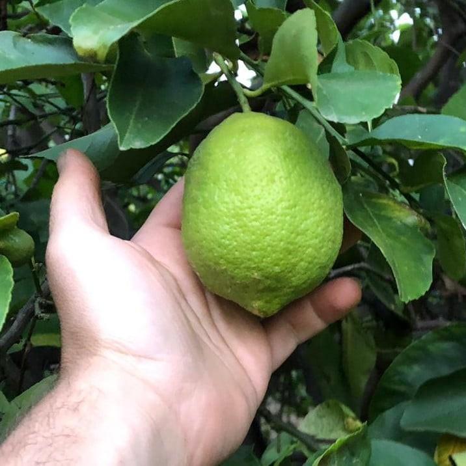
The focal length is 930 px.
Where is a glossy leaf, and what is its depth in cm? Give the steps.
Position in the image: (135, 158)
Edges: (30, 156), (231, 103)
Span in pixels = √((231 − 30)² + (156 − 103)²) = 208 px
Physical span ≈ 10.0 cm
Distance from the camera = focal length × physical span ÷ span in pixels = 930 × 10.0 ÷ 208 = 44.7 cm
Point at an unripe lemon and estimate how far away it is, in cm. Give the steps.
Position in the image: (261, 212)
Edges: (252, 112), (269, 314)
Span in pixels = √((269 − 252)² + (314 − 112)²) = 203 px
Physical span ≈ 8.7 cm
Distance from the camera = focal length × physical span ÷ span in pixels = 930 × 8.7 ÷ 203 = 39.9 cm
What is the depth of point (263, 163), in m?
0.393
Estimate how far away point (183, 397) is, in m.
0.454
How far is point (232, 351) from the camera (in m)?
0.500
